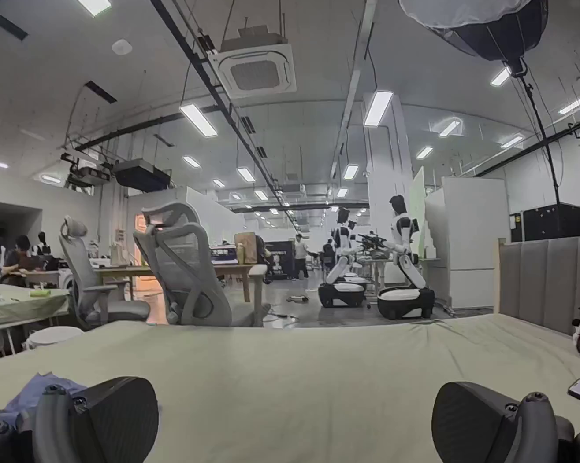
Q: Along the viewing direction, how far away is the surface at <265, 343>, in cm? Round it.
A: The depth is 82 cm.
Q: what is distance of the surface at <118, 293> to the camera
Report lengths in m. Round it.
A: Roughly 1.74 m from the viewpoint.
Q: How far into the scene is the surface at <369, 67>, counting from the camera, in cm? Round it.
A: Somewhere near 452 cm.
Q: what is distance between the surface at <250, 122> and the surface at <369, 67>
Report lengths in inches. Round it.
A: About 141 in.
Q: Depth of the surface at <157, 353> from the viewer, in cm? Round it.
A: Close to 67 cm.
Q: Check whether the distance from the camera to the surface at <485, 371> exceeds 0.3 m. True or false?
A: True.
